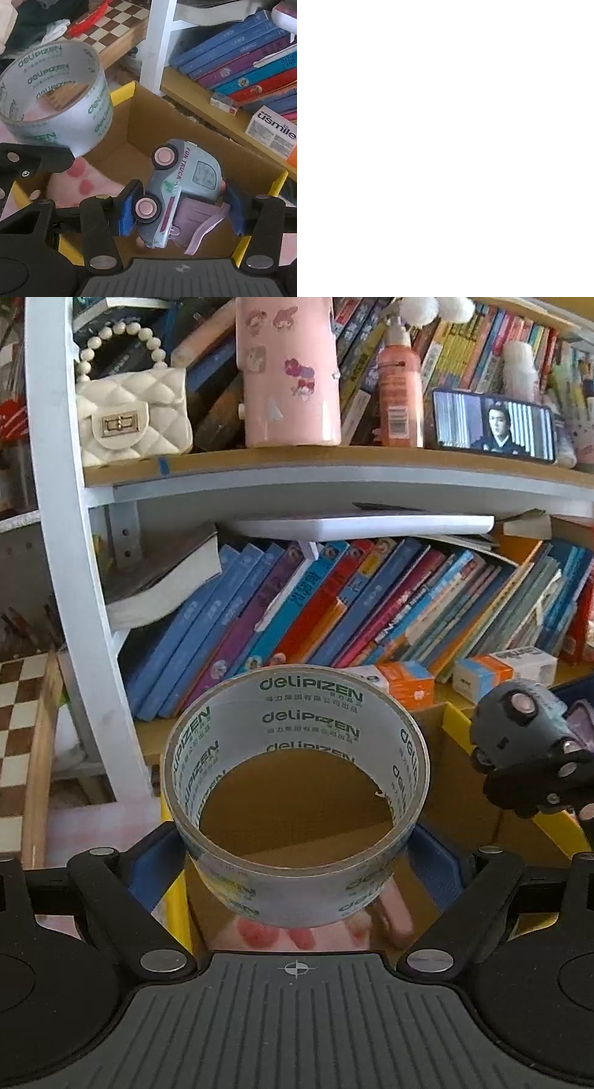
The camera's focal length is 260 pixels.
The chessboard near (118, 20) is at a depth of forty-nine centimetres.
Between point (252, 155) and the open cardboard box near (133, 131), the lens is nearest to point (252, 155).
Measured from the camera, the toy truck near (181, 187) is twelve centimetres away.
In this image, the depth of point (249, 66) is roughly forty-two centimetres.
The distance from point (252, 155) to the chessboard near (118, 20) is thirty-eight centimetres.
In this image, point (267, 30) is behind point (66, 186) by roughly nine centimetres.
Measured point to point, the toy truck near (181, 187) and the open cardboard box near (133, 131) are thirty centimetres apart.
